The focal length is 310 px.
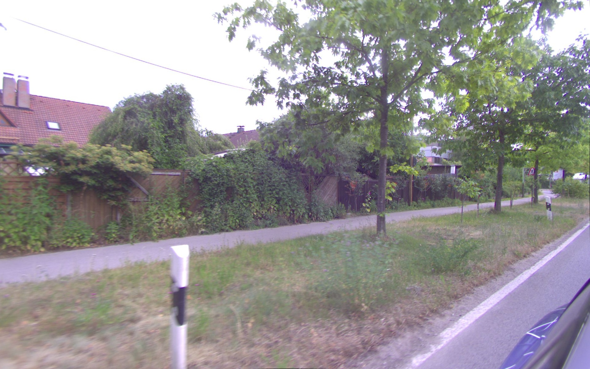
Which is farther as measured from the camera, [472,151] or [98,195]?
[472,151]

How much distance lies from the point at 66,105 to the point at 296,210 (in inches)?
1012

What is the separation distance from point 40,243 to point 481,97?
10.2 meters

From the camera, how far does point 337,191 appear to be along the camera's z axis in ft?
47.7

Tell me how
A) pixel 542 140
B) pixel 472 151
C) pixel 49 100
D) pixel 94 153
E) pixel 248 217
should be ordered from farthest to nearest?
pixel 49 100, pixel 542 140, pixel 472 151, pixel 248 217, pixel 94 153

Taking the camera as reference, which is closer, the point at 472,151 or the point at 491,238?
the point at 491,238

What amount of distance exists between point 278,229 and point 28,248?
244 inches

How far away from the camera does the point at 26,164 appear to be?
722 centimetres

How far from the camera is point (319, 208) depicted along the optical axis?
12.5 meters

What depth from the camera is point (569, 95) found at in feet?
35.9

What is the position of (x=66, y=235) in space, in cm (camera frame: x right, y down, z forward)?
(-537, 126, 730)

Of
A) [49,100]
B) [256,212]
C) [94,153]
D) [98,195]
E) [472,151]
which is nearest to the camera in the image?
[94,153]

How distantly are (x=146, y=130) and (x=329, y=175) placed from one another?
25.5ft

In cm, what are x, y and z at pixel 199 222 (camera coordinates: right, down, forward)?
(-282, 124, 941)

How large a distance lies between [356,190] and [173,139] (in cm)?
877

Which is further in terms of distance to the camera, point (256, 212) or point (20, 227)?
point (256, 212)

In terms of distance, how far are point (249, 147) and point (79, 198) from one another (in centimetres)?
582

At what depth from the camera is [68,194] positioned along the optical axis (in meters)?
7.82

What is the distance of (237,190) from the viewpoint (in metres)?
10.7

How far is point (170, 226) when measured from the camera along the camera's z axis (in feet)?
29.1

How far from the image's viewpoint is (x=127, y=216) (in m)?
8.56

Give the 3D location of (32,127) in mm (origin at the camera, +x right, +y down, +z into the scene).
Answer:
(-18644, -3699, 22028)

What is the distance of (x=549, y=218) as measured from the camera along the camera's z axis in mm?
9956
